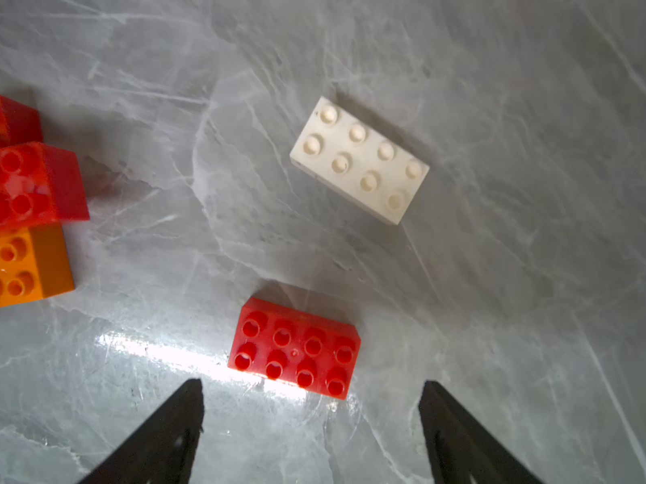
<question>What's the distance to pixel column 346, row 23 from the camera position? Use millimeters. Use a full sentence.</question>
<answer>Pixel column 346, row 23 sits 151 mm from the camera.</answer>
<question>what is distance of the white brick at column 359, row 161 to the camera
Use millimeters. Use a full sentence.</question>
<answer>The white brick at column 359, row 161 is at a depth of 135 mm.</answer>
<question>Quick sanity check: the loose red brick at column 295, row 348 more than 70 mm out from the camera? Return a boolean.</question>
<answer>True</answer>
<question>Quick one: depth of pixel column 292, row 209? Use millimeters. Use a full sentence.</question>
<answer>Along the camera's viewing axis, pixel column 292, row 209 is 155 mm out.</answer>
